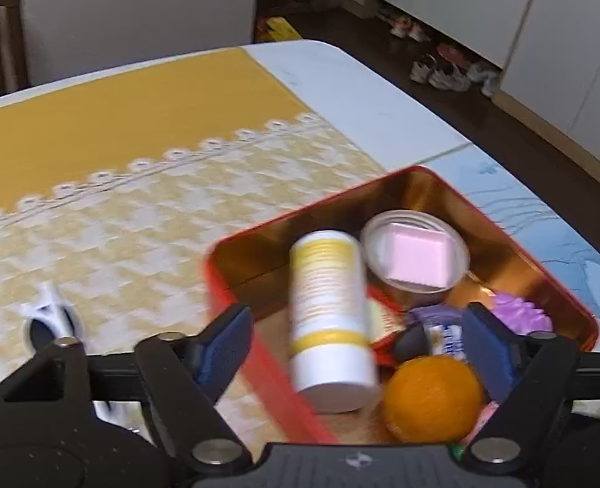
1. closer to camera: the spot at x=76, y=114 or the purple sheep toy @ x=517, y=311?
the purple sheep toy @ x=517, y=311
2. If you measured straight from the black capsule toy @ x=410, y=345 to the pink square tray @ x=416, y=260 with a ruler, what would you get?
6.7 cm
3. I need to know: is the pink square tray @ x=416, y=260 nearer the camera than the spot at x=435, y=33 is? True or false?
true
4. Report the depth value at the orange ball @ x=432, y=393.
22.3 cm
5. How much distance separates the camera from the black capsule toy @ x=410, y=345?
26.8 cm
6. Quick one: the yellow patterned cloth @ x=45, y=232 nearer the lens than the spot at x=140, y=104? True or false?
true
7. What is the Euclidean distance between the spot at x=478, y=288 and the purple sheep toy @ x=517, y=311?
7.0 cm
